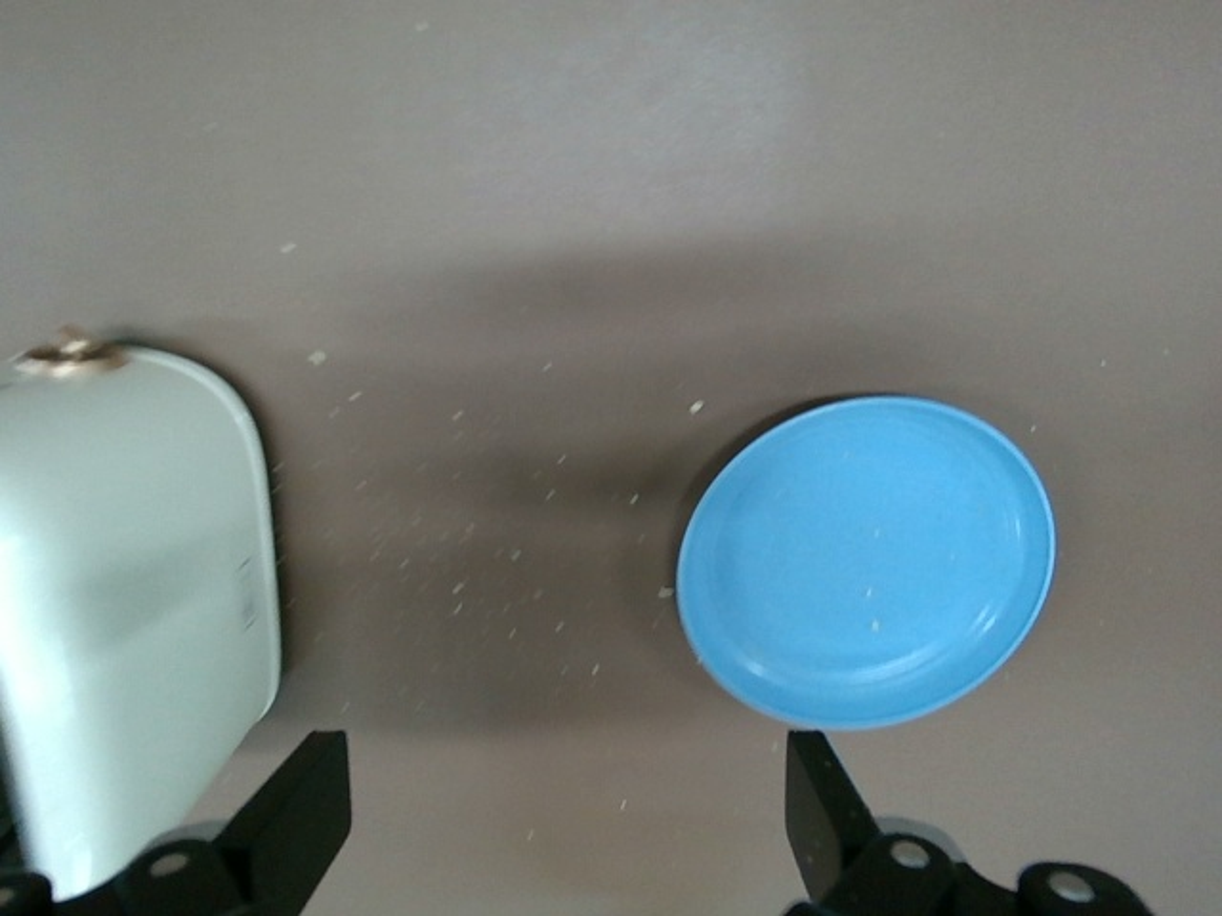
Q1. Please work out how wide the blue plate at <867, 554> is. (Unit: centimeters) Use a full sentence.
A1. Side to side, the width of the blue plate at <867, 554> is about 19.8 centimeters.

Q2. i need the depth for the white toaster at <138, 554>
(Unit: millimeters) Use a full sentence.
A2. The white toaster at <138, 554> lies at roughly 292 millimeters from the camera.

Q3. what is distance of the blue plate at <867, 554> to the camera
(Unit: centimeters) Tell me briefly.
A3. The depth of the blue plate at <867, 554> is 40.8 centimeters.

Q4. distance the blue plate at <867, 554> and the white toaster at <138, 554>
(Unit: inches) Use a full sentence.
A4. The distance separating the blue plate at <867, 554> and the white toaster at <138, 554> is roughly 13.7 inches.

